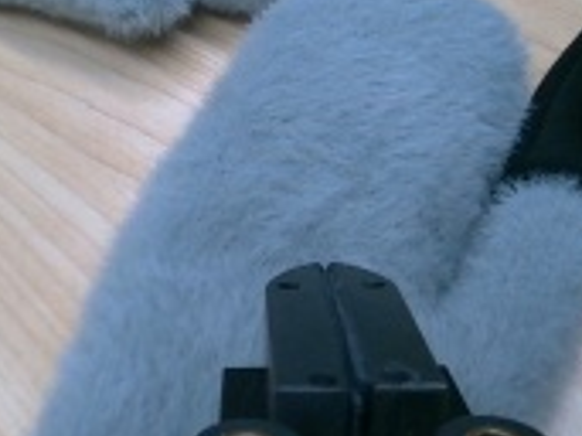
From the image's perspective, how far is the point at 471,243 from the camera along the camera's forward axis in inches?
6.97

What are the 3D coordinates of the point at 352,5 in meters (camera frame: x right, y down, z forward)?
(0.016, -0.057, 0.206)

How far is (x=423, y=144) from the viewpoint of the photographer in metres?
0.181

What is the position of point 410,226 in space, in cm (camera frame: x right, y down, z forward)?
(2.7, 0.2, 17.2)

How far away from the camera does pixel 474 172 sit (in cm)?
18.2

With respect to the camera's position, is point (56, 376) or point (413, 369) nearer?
point (413, 369)

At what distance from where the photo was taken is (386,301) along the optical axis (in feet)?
0.311

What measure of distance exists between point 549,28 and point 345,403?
19.5 centimetres

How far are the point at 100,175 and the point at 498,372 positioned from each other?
4.76 inches

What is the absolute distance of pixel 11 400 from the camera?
0.551 feet

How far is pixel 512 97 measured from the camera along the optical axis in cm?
19.6

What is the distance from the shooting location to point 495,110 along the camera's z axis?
191mm

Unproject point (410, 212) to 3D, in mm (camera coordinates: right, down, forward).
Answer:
(27, -1, 173)

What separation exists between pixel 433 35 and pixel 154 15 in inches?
3.25

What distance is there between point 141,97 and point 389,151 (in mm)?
87

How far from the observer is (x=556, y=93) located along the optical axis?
0.201 metres

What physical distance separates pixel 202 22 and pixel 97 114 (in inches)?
1.98

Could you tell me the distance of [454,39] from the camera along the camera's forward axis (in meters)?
0.199
